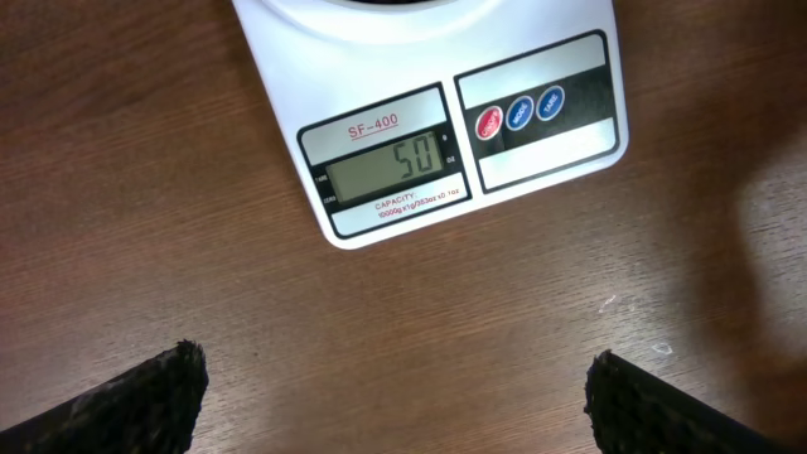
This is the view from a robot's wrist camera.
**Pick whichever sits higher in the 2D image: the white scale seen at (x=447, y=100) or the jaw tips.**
the white scale seen at (x=447, y=100)

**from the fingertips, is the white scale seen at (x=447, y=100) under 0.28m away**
yep

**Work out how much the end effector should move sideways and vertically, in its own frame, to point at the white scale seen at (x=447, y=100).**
right 0.019m / up 0.043m

